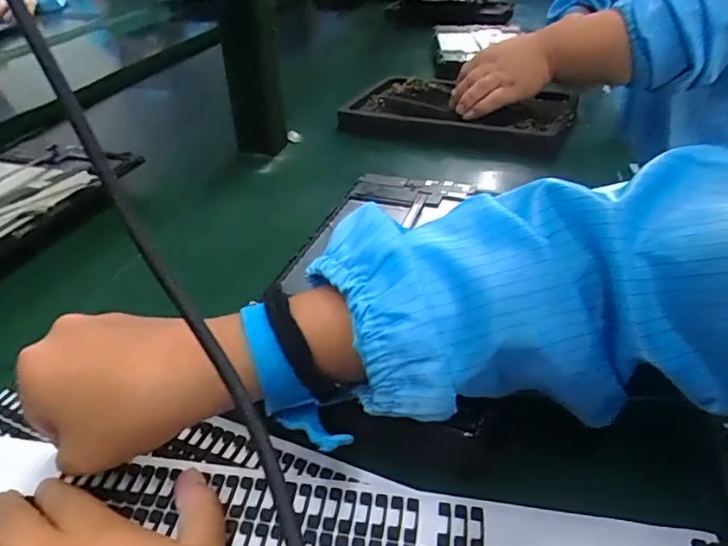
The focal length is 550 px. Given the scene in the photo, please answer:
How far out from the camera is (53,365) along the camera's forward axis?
21.1 centimetres

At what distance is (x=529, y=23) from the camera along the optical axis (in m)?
1.23

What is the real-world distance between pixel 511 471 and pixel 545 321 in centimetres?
8.3

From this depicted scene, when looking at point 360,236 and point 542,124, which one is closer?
point 360,236

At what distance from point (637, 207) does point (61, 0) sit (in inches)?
61.49

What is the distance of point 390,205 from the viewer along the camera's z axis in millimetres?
426

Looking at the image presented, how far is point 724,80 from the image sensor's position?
1.949ft

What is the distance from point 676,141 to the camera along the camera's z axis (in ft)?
2.09

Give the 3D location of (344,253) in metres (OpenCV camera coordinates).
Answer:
(-0.008, -0.008, 0.234)

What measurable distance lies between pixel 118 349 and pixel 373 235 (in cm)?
11.1

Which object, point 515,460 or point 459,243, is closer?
point 459,243

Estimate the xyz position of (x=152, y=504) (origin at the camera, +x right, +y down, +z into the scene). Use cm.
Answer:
(-9.5, 10.3, 24.5)

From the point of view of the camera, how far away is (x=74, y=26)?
1247mm

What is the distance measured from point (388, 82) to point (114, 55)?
4.892 feet

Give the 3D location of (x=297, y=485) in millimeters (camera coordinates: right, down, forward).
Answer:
(-30, 97, 250)

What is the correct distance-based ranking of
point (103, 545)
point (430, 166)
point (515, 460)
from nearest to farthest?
point (103, 545) → point (515, 460) → point (430, 166)

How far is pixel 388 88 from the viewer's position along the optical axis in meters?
0.71

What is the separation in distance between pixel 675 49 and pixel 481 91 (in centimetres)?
19.0

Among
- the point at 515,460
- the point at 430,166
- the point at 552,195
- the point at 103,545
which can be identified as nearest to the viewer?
the point at 103,545

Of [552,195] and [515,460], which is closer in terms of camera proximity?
[552,195]

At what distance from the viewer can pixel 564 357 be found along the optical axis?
0.22 m

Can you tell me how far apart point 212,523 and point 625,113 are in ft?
1.95

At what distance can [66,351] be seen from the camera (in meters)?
0.21
